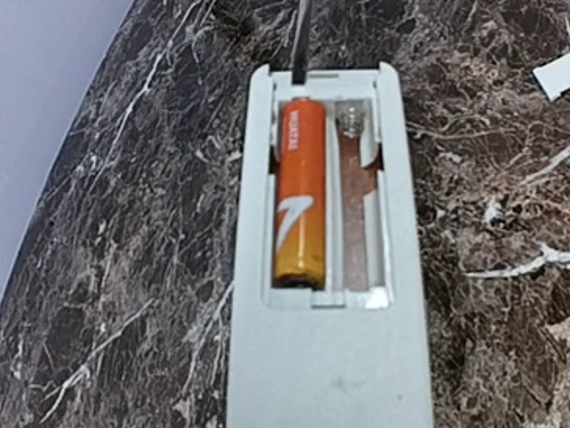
line length the surface at (125, 88) to the surface at (42, 19)	192 millimeters
the surface at (566, 194) camera depth	259 millimeters
distance camera to the remote control seen at (330, 397)	86 millimeters
which farther the surface at (413, 86) or the surface at (341, 349)	the surface at (413, 86)
